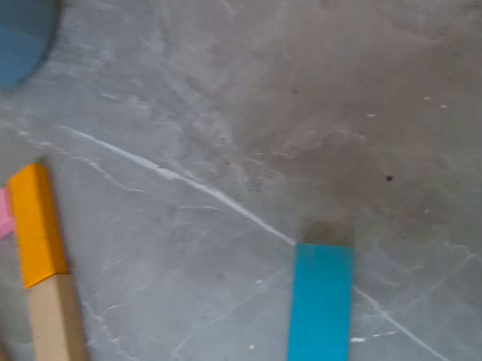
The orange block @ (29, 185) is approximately 3.4 cm in width.
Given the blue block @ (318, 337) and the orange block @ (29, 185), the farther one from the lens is the orange block.
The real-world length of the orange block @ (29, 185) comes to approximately 8.8 cm.
